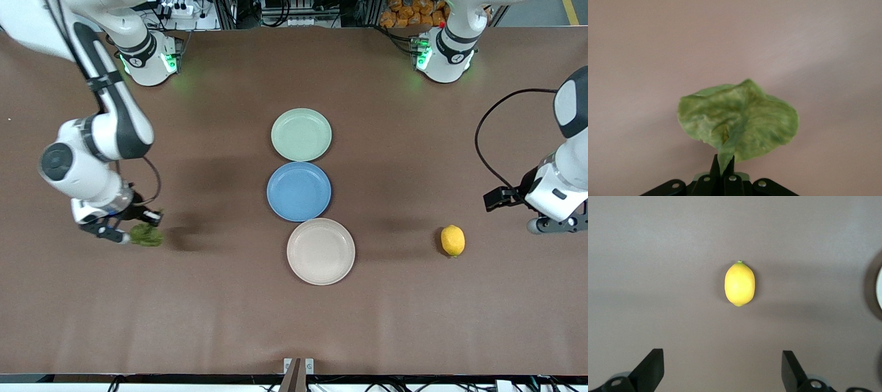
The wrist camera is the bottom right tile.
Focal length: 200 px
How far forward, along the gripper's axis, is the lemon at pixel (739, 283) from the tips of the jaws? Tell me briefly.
Roughly 23.1 centimeters.
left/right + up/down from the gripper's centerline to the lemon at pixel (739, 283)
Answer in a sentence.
Move 1.7 centimeters right and 4.3 centimeters up to align with the lemon at pixel (739, 283).
